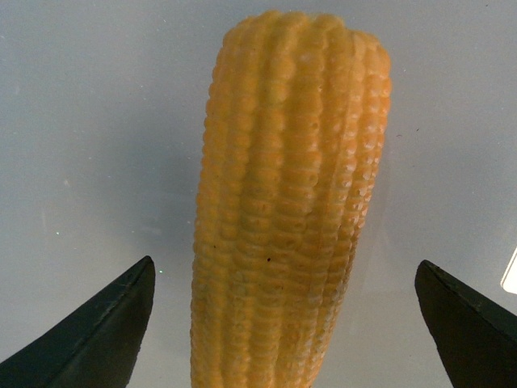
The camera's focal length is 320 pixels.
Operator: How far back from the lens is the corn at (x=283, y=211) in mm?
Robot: 79
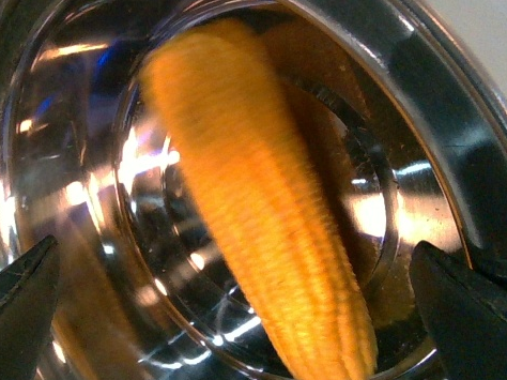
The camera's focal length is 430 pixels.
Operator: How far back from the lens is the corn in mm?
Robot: 155
